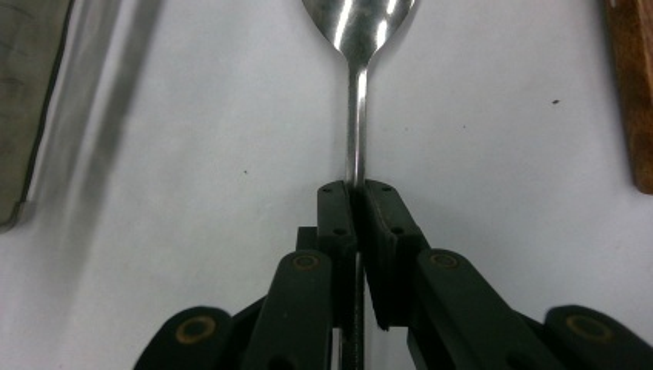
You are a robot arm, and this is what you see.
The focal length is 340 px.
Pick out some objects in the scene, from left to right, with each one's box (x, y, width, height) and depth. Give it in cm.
1. gray metal object: [0, 0, 72, 233]; 8.8 cm
2. brown wooden object: [605, 0, 48, 194]; 9.1 cm

